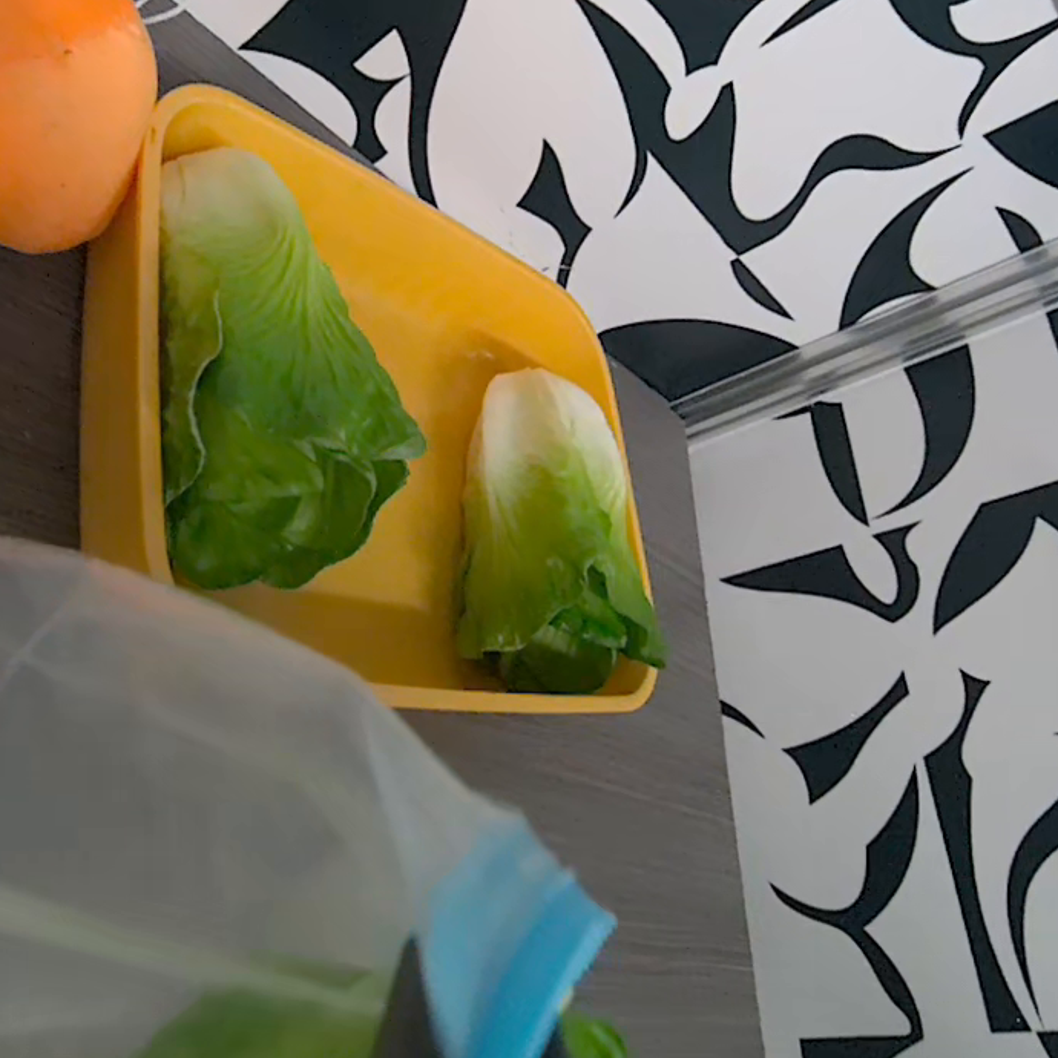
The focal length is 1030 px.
Please compare the smaller cabbage seen at [560, 615] and the yellow tray seen at [457, 315] and say which is nearer to the camera.
[A] the smaller cabbage
[B] the yellow tray
[A] the smaller cabbage
Please estimate how far the yellow tray seen at [457, 315] lies from the smaller cabbage seen at [560, 615].
[A] 36.3 centimeters
[B] 19.3 centimeters
[B] 19.3 centimeters
Estimate the smaller cabbage seen at [560, 615]'s real width, not how big it looks in the image.
[A] 4.1 centimeters
[B] 9.0 centimeters
[C] 1.9 centimeters
[D] 19.7 centimeters
[B] 9.0 centimeters
How long is the smaller cabbage seen at [560, 615] in actual size?
[A] 16.7 centimeters
[B] 26.9 centimeters
[A] 16.7 centimeters
